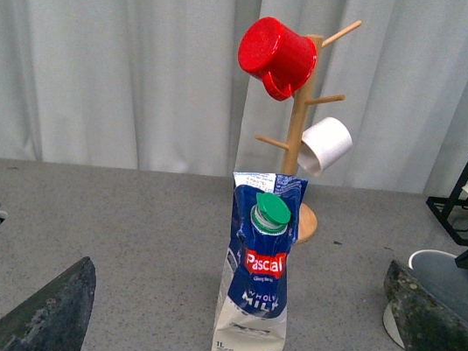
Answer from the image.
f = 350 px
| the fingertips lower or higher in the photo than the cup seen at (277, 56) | lower |
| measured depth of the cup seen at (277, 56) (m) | 0.392 |
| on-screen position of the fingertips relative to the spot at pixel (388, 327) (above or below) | above |
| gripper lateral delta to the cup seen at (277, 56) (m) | 0.072 to the right |
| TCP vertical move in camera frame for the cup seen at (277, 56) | up |
